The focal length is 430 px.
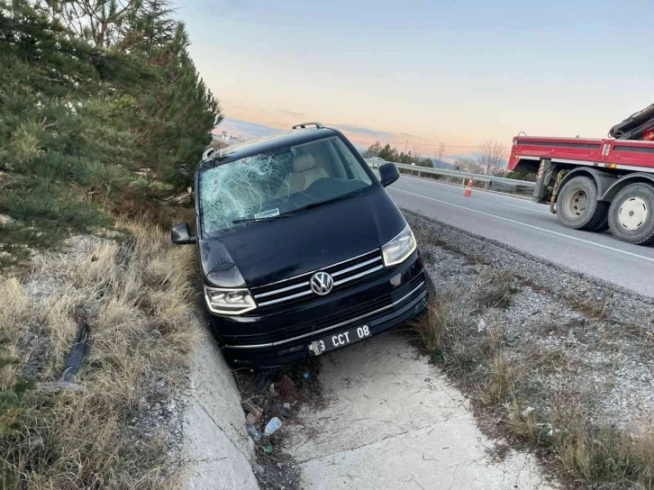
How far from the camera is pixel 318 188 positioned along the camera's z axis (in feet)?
14.4

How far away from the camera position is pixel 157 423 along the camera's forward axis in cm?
265

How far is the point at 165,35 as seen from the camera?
6.73 meters

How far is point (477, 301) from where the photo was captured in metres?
4.72

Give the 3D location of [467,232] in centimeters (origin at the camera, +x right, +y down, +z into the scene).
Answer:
(257, -22, 782)

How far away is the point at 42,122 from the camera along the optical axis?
4.40 feet

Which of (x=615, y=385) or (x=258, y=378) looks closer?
(x=615, y=385)

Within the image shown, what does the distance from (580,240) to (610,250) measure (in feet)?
2.57

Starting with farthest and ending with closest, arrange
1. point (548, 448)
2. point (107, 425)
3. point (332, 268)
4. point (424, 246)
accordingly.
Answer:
point (424, 246) → point (332, 268) → point (548, 448) → point (107, 425)

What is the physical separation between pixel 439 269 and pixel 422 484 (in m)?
3.27

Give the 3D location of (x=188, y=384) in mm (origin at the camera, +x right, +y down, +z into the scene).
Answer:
(-997, 1004, 3092)

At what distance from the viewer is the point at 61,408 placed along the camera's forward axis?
2334 millimetres

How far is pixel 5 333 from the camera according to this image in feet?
9.06

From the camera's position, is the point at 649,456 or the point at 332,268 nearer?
the point at 649,456

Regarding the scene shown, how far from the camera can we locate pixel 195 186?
4.72 metres

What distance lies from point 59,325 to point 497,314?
3940 millimetres

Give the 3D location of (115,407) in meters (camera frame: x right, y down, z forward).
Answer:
(-1.30, 1.00, 2.64)

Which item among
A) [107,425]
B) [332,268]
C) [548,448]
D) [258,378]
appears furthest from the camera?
[258,378]

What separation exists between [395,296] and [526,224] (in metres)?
7.18

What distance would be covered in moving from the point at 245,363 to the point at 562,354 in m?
2.71

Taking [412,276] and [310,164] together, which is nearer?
[412,276]

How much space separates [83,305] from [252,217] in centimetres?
159

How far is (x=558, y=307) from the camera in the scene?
14.6ft
